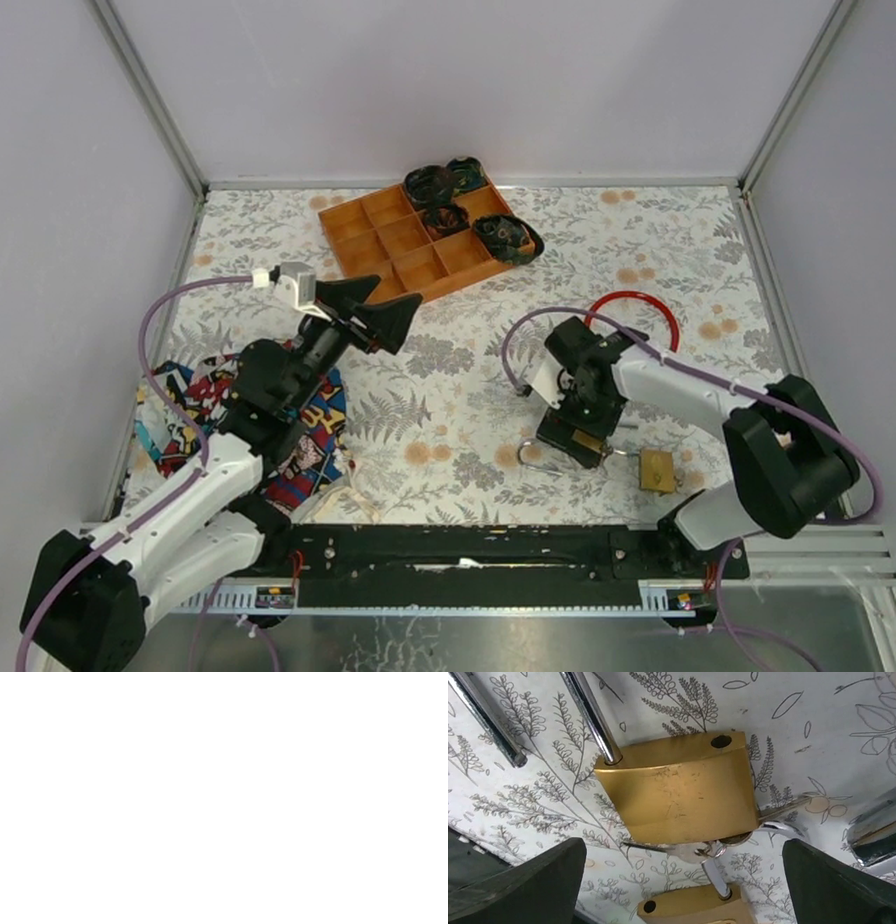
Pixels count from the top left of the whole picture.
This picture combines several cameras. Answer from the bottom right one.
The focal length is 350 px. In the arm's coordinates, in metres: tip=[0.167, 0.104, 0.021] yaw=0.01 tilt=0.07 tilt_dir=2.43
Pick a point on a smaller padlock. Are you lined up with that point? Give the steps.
Smaller padlock: pixel (697, 913)
Spot straight below the gripper: (684, 839)
Gap right in the picture ≈ 0.007 m
Gap up in the picture ≈ -0.076 m
Picture right, in the arm's axes = (cos(yaw), sin(yaw)) = (cos(0.01), sin(0.01)) = (1.000, 0.010)
Picture up, in the arm's axes = (-sin(yaw), cos(yaw)) = (-0.010, 1.000)
Move = gap right · picture right + gap up · picture up = 0.007 · (1.000, 0.010) + (-0.076) · (-0.010, 1.000) = (0.008, -0.076) m
Goal = tip + move = (0.167, 0.104) + (0.008, -0.076) = (0.175, 0.028) m
Distance to move = √(0.008² + (-0.076)²) = 0.076 m
Lined up (within 0.02 m)? 0.076 ≥ 0.02, so no
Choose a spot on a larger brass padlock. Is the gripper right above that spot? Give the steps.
Larger brass padlock: pixel (679, 785)
Spot straight below the gripper: (684, 839)
Gap right in the picture ≈ -0.001 m
Gap up in the picture ≈ 0.032 m
Picture right, in the arm's axes = (cos(yaw), sin(yaw)) = (cos(0.01), sin(0.01)) = (1.000, 0.010)
Picture up, in the arm's axes = (-sin(yaw), cos(yaw)) = (-0.010, 1.000)
Move = gap right · picture right + gap up · picture up = -0.001 · (1.000, 0.010) + 0.032 · (-0.010, 1.000) = (-0.001, 0.032) m
Goal = tip + move = (0.167, 0.104) + (-0.001, 0.032) = (0.166, 0.136) m
Distance to move = √((-0.001)² + 0.032²) = 0.032 m
Lined up (within 0.02 m)? 0.032 ≥ 0.02, so no
